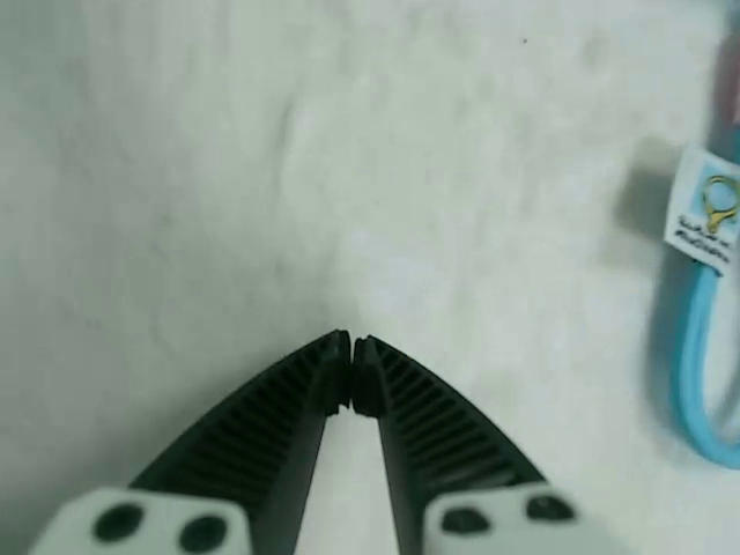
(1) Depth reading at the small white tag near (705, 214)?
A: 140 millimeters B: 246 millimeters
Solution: A
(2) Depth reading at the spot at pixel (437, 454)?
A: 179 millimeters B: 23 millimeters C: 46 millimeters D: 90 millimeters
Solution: D
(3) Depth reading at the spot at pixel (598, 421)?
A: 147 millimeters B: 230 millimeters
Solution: A
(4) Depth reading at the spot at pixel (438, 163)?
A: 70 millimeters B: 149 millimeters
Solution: B
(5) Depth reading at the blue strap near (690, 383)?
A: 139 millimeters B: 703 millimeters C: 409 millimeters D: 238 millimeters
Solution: A
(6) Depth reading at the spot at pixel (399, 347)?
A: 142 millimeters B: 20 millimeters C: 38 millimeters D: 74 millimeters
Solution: A
